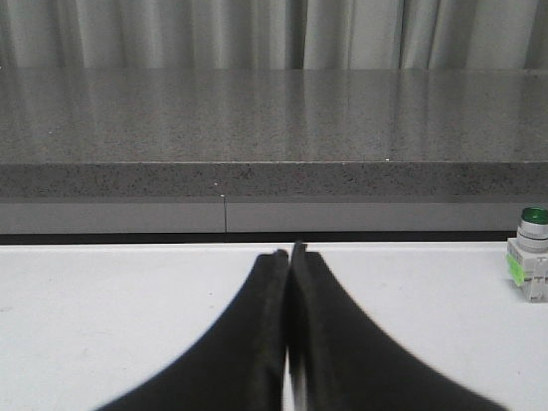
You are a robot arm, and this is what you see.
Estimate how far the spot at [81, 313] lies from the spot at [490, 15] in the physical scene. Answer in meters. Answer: The distance is about 1.086 m.
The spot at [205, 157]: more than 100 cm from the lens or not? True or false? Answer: false
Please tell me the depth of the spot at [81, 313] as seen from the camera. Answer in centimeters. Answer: About 44.0 cm from the camera.
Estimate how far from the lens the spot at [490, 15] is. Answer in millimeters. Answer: Roughly 1104 mm from the viewpoint.
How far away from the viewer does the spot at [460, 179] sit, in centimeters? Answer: Roughly 51.1 cm.
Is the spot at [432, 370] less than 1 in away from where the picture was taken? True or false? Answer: false
